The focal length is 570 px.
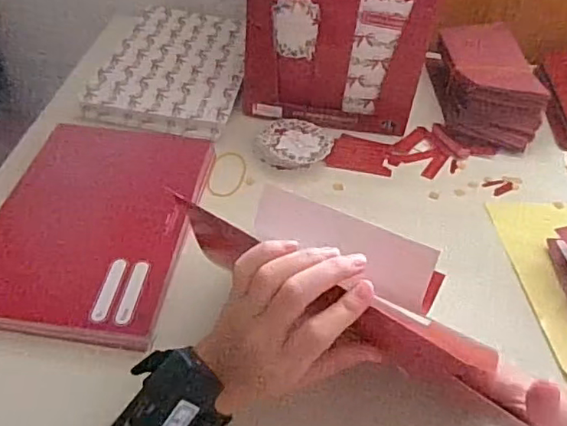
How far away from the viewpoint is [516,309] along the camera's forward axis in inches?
20.45

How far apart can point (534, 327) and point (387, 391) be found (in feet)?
0.550

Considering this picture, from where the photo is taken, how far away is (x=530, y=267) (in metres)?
0.551

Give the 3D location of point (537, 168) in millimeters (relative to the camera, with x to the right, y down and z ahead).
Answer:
(302, -52, 680)

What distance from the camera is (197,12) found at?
86.1 centimetres

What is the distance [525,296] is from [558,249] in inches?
2.59

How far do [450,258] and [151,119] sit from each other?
37.0 cm

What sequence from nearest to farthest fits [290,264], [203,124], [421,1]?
1. [290,264]
2. [421,1]
3. [203,124]

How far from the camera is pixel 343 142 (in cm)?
68.7

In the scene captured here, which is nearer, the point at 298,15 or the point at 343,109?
the point at 298,15

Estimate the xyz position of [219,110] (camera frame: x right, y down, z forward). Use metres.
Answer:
(-0.076, -0.120, 0.671)

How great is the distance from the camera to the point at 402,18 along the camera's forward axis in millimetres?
603

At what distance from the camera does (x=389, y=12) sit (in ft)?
1.973

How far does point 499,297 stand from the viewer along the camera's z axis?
1.740ft

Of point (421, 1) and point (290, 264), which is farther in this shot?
point (421, 1)

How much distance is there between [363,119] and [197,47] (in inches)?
10.00

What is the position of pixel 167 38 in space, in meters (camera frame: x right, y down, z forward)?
(-0.160, -0.240, 0.786)

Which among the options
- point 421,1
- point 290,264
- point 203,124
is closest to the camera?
point 290,264

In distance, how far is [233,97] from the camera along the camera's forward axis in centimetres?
69.6

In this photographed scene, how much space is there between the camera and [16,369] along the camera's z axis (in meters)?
0.435

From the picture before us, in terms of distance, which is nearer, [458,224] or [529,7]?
[458,224]

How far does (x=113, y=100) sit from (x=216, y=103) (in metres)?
0.121

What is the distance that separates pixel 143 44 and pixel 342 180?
34.6 cm
